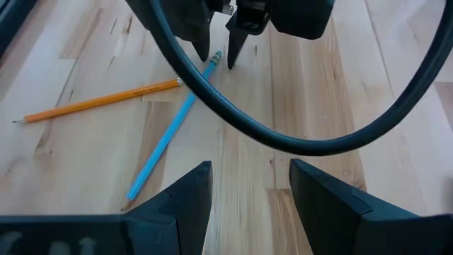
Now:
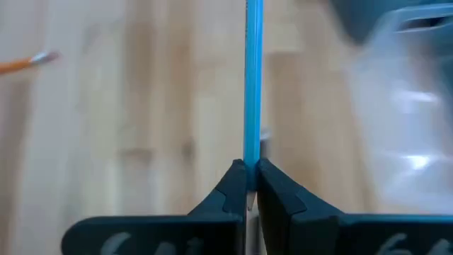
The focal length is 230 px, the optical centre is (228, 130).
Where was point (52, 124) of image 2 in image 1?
[194, 150]
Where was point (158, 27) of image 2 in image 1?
[304, 54]
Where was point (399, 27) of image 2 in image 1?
out of view
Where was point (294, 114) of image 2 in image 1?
out of view
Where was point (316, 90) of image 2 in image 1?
out of view
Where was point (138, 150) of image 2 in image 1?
hidden
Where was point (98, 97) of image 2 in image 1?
hidden
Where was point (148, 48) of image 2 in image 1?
[295, 75]
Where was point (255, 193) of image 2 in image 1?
on the gripper
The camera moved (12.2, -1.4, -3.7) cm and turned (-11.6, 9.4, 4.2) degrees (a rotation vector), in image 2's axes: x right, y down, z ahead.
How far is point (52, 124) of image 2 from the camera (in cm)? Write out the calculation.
Match in image 1: (194, 150)
Lens distortion: small
Corrected for the turn = (194, 150) rotated by (11.6, -9.4, -4.2) degrees = (154, 107)
Parallax in x = 154 - 52 = 102 px
Pixels from centre = 154 - 228 = -74 px
Depth = (focal length × move right - pixels from centre × move ahead) / parallax = (230 × 12.2 - (-74) × (-3.7)) / 102 = (2806 - 273.8) / 102 = 2532.2 / 102 = 24.8 cm
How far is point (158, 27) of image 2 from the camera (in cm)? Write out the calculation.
Match in image 1: (304, 54)
Lens distortion: small
Corrected for the turn = (304, 54) rotated by (11.6, -9.4, -4.2) degrees = (261, -2)
Parallax in x = 261 - 158 = 103 px
Pixels from centre = 261 - 228 = 33 px
Depth = (focal length × move right - pixels from centre × move ahead) / parallax = (230 × 12.2 - 33 × (-3.7)) / 103 = (2806 - (-122.1)) / 103 = 2928.1 / 103 = 28.4 cm
